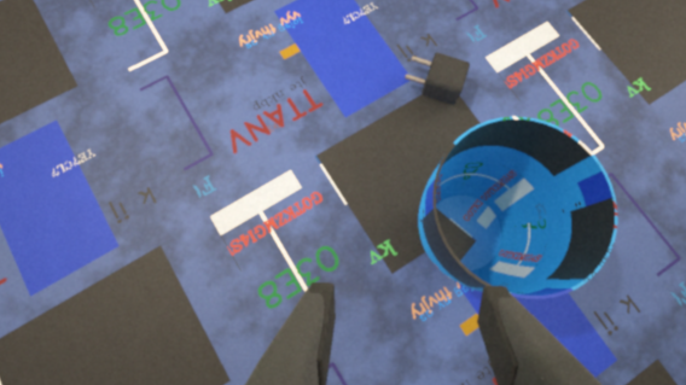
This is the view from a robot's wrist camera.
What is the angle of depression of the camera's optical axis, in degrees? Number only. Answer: 76
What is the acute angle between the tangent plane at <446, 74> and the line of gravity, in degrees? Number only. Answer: 90
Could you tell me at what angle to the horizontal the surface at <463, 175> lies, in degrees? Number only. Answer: 76
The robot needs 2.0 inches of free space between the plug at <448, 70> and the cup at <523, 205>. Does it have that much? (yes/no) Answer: Yes.
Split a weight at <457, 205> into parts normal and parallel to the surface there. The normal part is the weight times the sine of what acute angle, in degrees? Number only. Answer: 90
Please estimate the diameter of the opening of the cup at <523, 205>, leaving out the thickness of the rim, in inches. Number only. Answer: 3.7
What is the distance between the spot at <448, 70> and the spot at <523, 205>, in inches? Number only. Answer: 5.0
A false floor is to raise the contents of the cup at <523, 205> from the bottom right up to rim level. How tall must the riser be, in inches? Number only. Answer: 4.4
